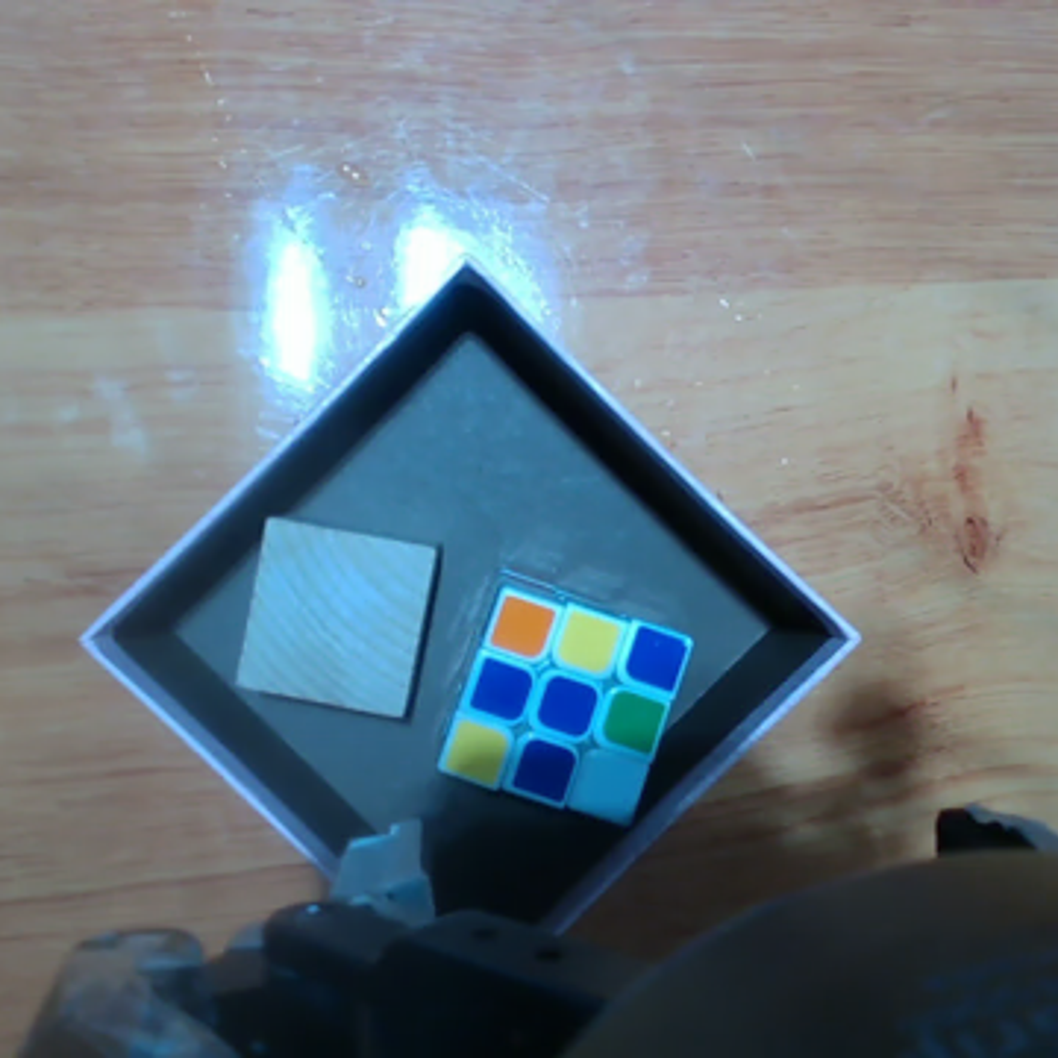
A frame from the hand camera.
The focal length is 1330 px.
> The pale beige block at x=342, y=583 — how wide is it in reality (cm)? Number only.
4.8
